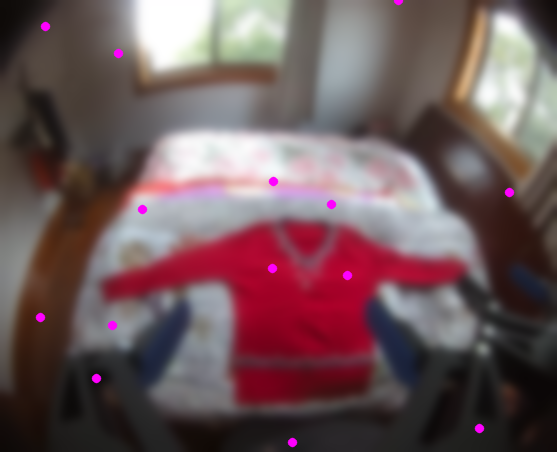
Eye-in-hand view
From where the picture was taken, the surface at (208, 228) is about 69 centimeters away.
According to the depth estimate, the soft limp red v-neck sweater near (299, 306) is 57 centimeters from the camera.
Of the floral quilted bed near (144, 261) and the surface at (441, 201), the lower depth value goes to the floral quilted bed near (144, 261).
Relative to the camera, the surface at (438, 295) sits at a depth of 58 centimeters.
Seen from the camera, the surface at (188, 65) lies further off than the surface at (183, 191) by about 53 centimeters.
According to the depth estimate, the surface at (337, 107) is 174 centimeters from the camera.
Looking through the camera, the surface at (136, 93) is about 138 centimeters away.
